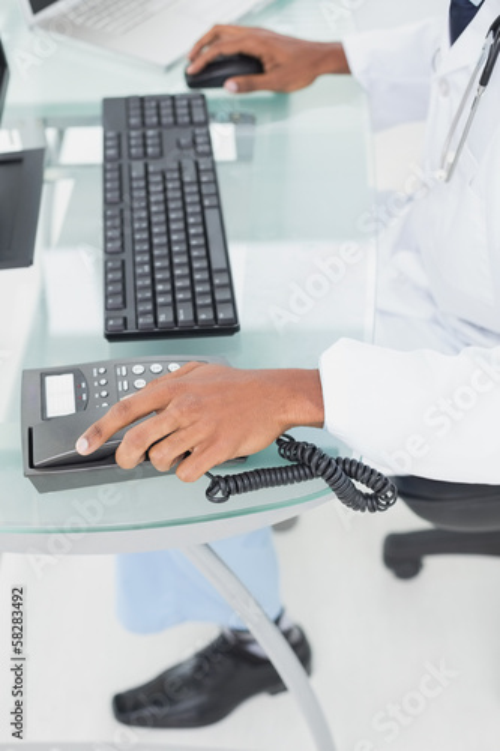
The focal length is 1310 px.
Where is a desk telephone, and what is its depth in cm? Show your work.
Location: (126, 377)
Edge pixels: (21, 407), (397, 491)
Span in the image = √((397 − 21)² + (491 − 407)²) = 385 px
Actual span ≈ 41.2 cm
Depth = focal length × actual span ÷ span in the image = 1310 × 41.2 ÷ 385 = 140.2 cm
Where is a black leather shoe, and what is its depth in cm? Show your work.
Location: (206, 685)
Edge pixels: (116, 717), (310, 648)
Span in the image = √((310 − 116)² + (717 − 648)²) = 206 px
Actual span ≈ 30.5 cm
Depth = focal length × actual span ÷ span in the image = 1310 × 30.5 ÷ 206 = 194.0 cm
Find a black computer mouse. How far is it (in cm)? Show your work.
Location: (224, 71)
Edge pixels: (186, 83), (259, 60)
Span in the image = √((259 − 186)² + (83 − 60)²) = 77 px
Actual span ≈ 10.5 cm
Depth = focal length × actual span ÷ span in the image = 1310 × 10.5 ÷ 77 = 178.6 cm
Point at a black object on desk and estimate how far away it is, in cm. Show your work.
Location: (162, 221)
Edge pixels: (153, 98), (171, 335)
Span in the image = √((171 − 153)² + (335 − 98)²) = 238 px
Actual span ≈ 29.2 cm
Depth = focal length × actual span ÷ span in the image = 1310 × 29.2 ÷ 238 = 160.7 cm
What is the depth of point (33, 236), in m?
1.625
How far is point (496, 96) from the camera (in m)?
1.552
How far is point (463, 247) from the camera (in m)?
1.585
